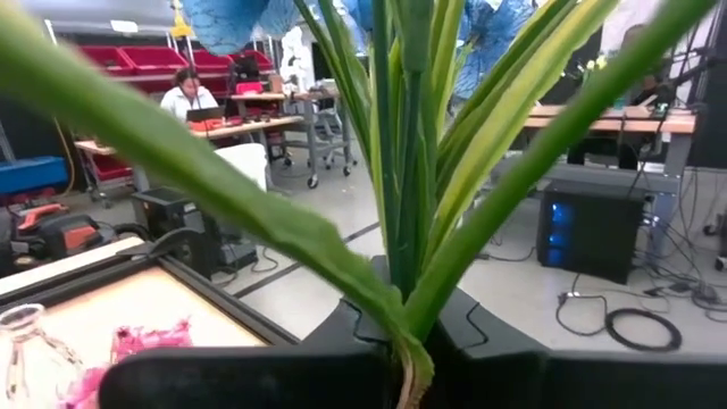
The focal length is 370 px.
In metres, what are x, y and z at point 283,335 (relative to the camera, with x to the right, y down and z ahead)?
(-0.100, 0.158, 0.445)

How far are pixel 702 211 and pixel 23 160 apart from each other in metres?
5.432

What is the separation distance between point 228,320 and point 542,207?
6.934 feet

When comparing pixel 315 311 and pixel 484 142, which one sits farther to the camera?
pixel 315 311

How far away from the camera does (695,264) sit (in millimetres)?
2133

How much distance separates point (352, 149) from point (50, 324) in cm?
446.3

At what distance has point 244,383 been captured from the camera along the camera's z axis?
3.5 cm

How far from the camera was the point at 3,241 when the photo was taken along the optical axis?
164.6 centimetres

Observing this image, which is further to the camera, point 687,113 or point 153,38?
point 153,38

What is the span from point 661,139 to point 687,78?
411 mm

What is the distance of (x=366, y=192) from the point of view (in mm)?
3663

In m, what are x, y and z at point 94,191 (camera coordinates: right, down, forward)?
(-2.716, -0.146, 3.643)

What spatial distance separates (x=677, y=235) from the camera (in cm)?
226.0

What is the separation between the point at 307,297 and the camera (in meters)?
2.026

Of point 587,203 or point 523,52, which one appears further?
point 587,203

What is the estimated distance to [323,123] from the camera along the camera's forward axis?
4.294m

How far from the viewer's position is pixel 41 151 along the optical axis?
340.9cm

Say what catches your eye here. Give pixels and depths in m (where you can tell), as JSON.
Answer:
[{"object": "person", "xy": [186, 97], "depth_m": 3.285}, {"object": "clear glass vase", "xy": [21, 348]}]
